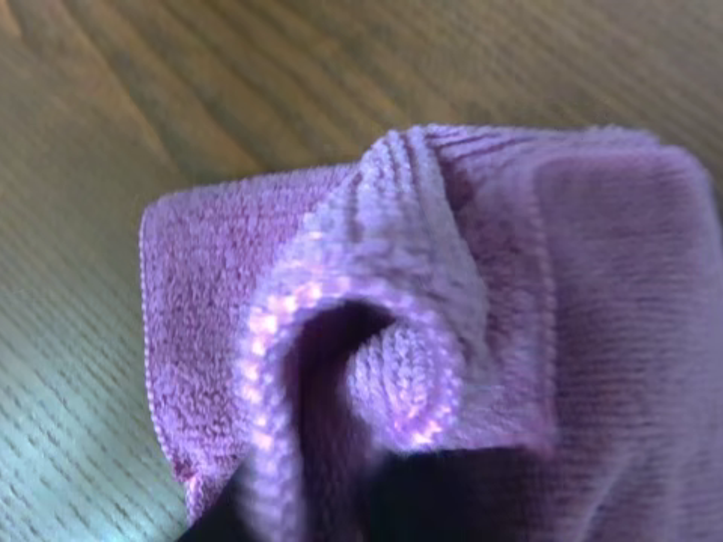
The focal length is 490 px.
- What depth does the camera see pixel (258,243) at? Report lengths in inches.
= 5.3
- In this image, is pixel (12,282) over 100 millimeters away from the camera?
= yes
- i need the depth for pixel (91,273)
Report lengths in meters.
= 0.148
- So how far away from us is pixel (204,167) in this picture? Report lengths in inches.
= 6.2
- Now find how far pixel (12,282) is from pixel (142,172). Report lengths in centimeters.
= 5.4
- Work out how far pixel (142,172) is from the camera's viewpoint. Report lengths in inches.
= 6.1
